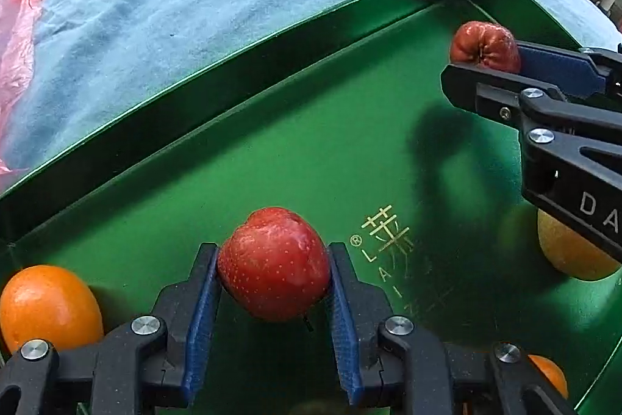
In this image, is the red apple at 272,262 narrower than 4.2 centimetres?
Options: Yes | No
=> Yes
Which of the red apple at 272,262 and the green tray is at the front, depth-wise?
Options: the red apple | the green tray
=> the red apple
